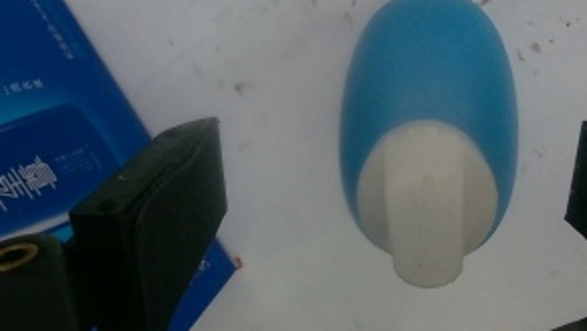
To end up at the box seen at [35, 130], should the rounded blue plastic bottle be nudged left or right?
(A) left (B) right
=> (A)
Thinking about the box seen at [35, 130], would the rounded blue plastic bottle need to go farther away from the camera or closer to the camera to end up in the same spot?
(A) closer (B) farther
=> (B)
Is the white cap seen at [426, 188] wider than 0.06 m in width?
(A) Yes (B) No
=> (B)
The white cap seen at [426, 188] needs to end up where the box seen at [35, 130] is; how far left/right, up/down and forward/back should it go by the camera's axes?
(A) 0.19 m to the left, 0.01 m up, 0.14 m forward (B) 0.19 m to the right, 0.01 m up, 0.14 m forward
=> (A)
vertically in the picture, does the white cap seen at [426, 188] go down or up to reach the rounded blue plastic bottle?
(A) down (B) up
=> (B)
